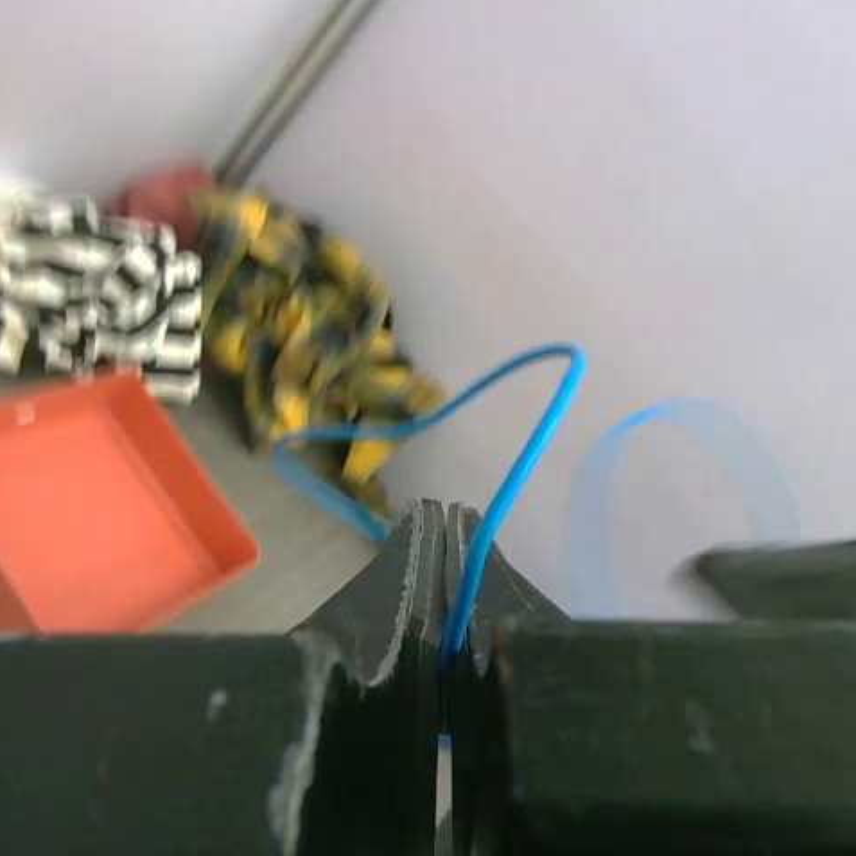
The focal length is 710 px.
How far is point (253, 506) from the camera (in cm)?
68.9
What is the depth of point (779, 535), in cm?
65.6
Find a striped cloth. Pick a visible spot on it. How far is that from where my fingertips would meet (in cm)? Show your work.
Where the fingertips would meet: pixel (441, 515), depth ~ 14.9 cm
Striped cloth: pixel (31, 280), depth ~ 55.9 cm
Forward = object depth - fingertip depth = 55.9 - 14.9 = 41.0 cm
Right of the fingertips ~ -33.8 cm
Down from the fingertips ~ -13.7 cm
Distance = sqrt(forward**2 + right**2 + down**2) = sqrt(41.0**2 + (-33.8)**2 + (-13.7)**2) = 54.9 cm
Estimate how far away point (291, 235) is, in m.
0.694
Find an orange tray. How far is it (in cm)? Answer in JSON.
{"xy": [63, 501], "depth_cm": 55.5}
